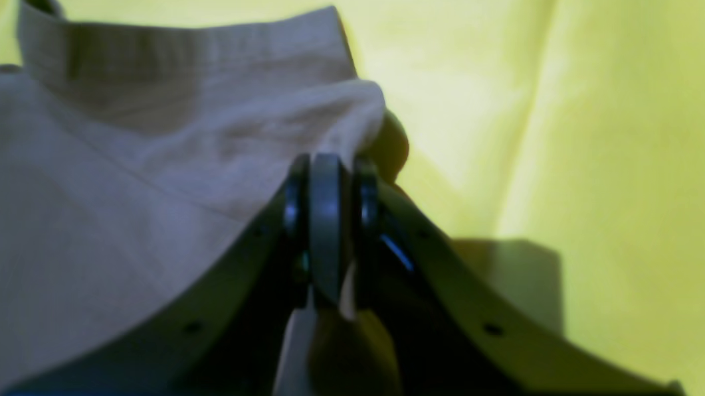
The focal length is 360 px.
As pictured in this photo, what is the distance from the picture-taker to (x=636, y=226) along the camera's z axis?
5.39 inches

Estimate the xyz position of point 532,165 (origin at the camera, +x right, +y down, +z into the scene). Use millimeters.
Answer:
(69, -13, 142)

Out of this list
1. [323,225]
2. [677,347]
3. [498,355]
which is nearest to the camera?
[498,355]

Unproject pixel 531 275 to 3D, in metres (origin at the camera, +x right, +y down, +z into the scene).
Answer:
(0.066, 0.029, 0.137)

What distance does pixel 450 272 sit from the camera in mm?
71

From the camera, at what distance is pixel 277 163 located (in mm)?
132

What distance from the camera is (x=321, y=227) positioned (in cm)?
8.9

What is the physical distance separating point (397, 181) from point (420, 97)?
0.04 meters

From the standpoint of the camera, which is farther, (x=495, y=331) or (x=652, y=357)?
(x=652, y=357)

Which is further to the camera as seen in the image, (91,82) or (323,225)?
(91,82)

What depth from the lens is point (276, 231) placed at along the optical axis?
8.3cm

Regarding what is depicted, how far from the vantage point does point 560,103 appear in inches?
5.68

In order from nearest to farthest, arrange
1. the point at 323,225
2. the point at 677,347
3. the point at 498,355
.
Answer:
the point at 498,355
the point at 323,225
the point at 677,347

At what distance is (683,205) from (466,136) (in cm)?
8.1

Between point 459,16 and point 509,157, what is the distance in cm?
6.2

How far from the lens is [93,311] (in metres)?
0.14

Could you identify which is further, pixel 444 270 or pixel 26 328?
pixel 26 328

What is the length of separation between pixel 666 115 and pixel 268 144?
0.496 ft

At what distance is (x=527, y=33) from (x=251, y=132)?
11.7cm

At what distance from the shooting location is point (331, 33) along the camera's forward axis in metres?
0.14

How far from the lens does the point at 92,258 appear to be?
137 millimetres

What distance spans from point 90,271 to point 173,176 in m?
0.05

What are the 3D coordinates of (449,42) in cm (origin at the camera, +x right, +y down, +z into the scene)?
(4.0, -6.4, 15.0)
